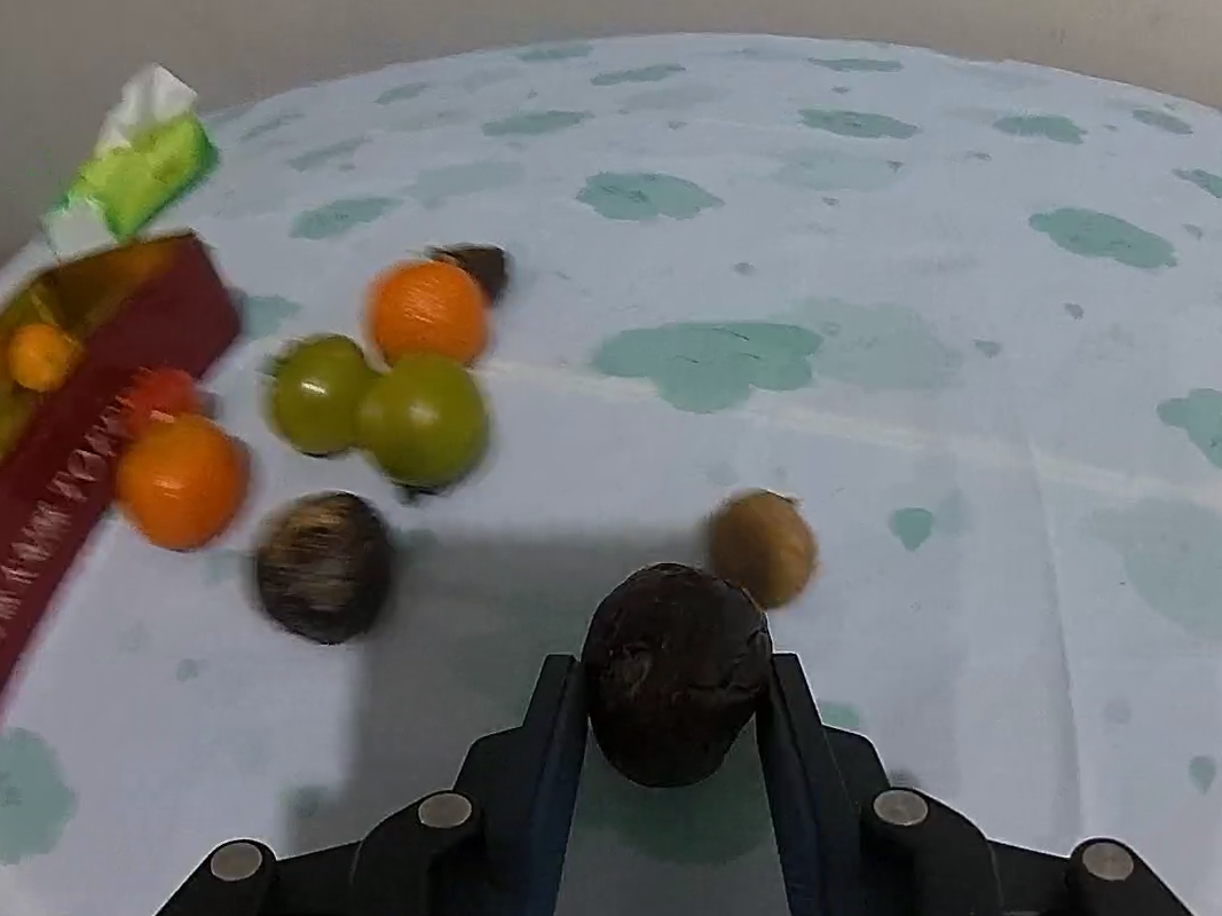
**If the items were listed from top to bottom as they appear in the image, would the orange at pixel <182, 475> come before the dark fruit at pixel <678, 646>?**
yes

**Is it true or false that the orange at pixel <182, 475> lies on the side of the dark fruit at pixel <678, 646> opposite the left?**
false

**If a scanner moves across this frame left to right, which of the orange at pixel <182, 475> or the dark fruit at pixel <678, 646> gets scanned earlier?**
the orange

